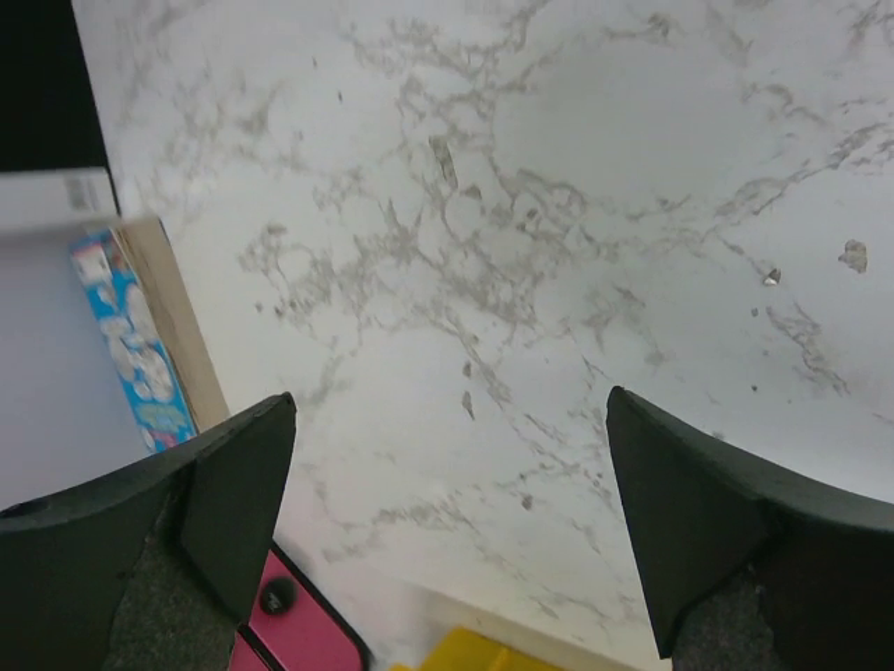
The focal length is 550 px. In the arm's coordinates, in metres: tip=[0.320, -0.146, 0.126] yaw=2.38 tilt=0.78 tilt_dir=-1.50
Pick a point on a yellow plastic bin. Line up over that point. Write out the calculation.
Yellow plastic bin: at (464, 650)
Spot straight below the gripper: (608, 299)
Gap right in the picture ≈ -0.061 m
Gap up in the picture ≈ -0.239 m
Picture right, in the arm's axes = (cos(yaw), sin(yaw)) = (cos(2.38), sin(2.38)) = (-0.724, 0.690)
Picture up, in the arm's axes = (-sin(yaw), cos(yaw)) = (-0.690, -0.724)
Move = gap right × picture right + gap up × picture up = -0.061 × (-0.724, 0.690) + (-0.239) × (-0.690, -0.724) = (0.209, 0.131) m
Target = tip + move = (0.320, -0.146) + (0.209, 0.131) = (0.529, -0.015) m
Distance to move = √(0.209² + 0.131²) = 0.247 m
Lined up before moving (within 0.02 m)? 0.247 ≥ 0.02, so no
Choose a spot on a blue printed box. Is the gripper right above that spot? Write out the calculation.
Blue printed box: at (104, 269)
Spot straight below the gripper: (608, 299)
Gap right in the picture ≈ -0.402 m
Gap up in the picture ≈ -0.039 m, after correcting for the viewing angle (in raw pixels, the point is above the landing spot)
Picture right, in the arm's axes = (cos(yaw), sin(yaw)) = (cos(2.38), sin(2.38)) = (-0.724, 0.690)
Picture up, in the arm's axes = (-sin(yaw), cos(yaw)) = (-0.690, -0.724)
Move = gap right × picture right + gap up × picture up = -0.402 × (-0.724, 0.690) + (-0.039) × (-0.690, -0.724) = (0.318, -0.249) m
Target = tip + move = (0.320, -0.146) + (0.318, -0.249) = (0.638, -0.395) m
Distance to move = √(0.318² + (-0.249)²) = 0.404 m
Lined up (within 0.02 m)? 0.404 ≥ 0.02, so no
